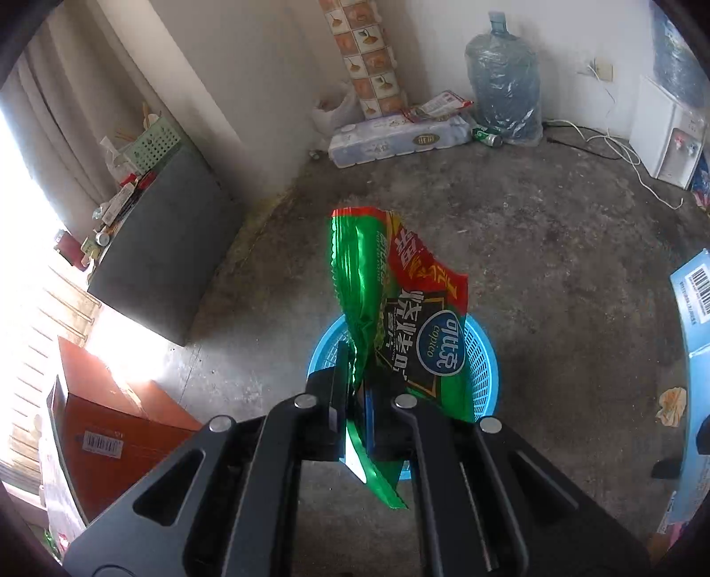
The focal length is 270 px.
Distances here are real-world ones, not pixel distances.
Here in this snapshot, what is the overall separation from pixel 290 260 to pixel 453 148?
0.686m

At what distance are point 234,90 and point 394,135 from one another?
1.920 feet

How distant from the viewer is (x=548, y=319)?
484 millimetres

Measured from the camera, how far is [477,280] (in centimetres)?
59.0

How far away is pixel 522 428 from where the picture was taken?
0.401 metres

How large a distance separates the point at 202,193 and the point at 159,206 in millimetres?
177

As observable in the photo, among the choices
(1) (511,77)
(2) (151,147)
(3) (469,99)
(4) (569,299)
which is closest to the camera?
(4) (569,299)

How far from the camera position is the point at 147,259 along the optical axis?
2.123 ft

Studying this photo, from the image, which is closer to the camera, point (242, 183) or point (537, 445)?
point (537, 445)

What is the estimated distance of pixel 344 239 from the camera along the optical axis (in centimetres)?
12.0

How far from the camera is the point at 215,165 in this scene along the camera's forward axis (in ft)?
2.985

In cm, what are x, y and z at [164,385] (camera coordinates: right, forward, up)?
(-69.3, 74.7, -37.1)

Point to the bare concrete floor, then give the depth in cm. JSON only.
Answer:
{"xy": [555, 248], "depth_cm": 55.2}

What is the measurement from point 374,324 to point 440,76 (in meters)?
1.191

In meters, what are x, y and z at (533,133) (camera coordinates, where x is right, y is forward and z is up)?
(0.636, 0.724, 0.537)

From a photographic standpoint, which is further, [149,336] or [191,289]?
[149,336]

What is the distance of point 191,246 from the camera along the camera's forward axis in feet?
2.612

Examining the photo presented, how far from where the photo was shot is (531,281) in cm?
54.1

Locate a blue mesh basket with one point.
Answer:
(482, 364)
